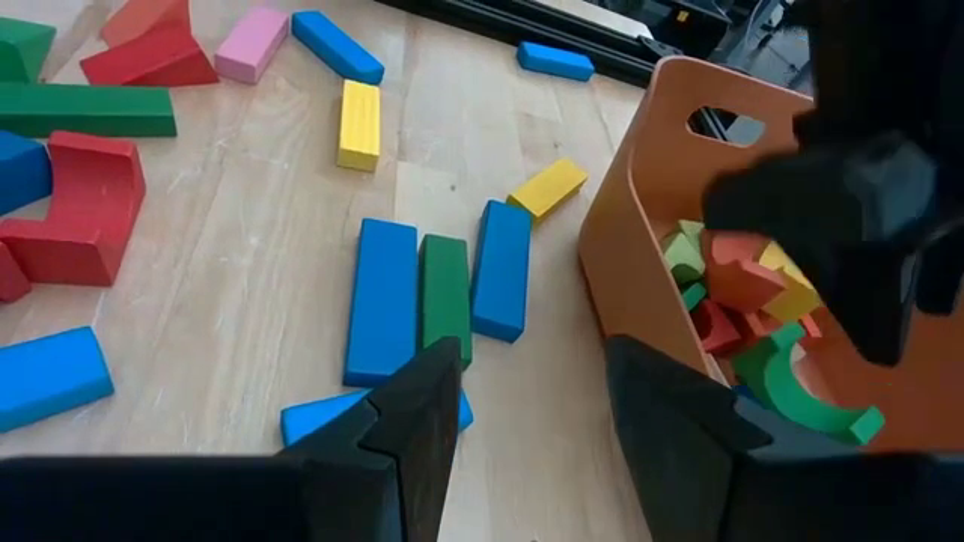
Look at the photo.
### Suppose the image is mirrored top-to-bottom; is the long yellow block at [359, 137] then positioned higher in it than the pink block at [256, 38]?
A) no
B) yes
B

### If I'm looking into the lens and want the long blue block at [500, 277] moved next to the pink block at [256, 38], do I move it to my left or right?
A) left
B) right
B

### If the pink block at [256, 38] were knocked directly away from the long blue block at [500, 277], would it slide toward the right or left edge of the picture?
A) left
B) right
A

